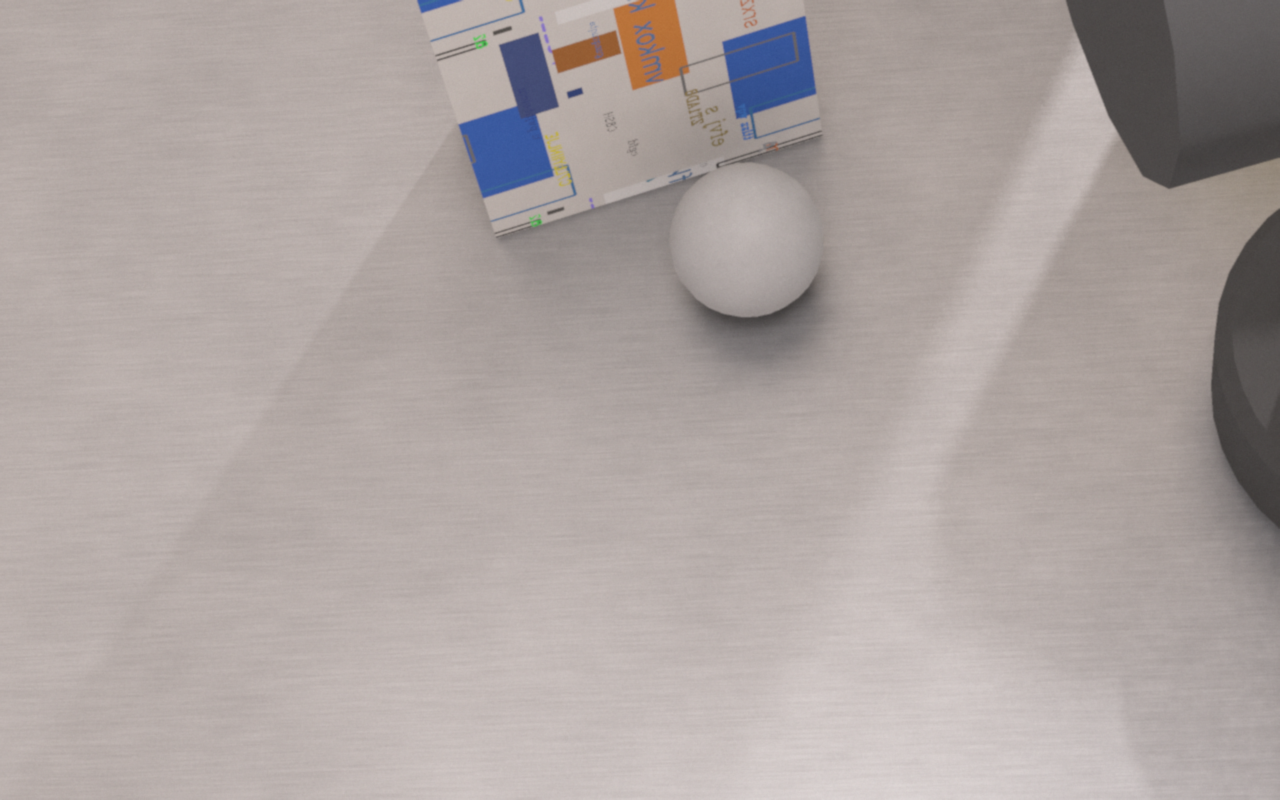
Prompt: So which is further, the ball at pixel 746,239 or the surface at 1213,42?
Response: ball at pixel 746,239

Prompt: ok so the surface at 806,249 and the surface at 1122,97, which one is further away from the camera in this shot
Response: surface at 806,249

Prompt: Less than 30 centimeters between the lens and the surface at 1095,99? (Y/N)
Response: N.

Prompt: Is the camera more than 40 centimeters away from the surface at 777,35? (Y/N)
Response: Y.

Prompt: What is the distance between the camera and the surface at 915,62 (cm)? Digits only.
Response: 85.9

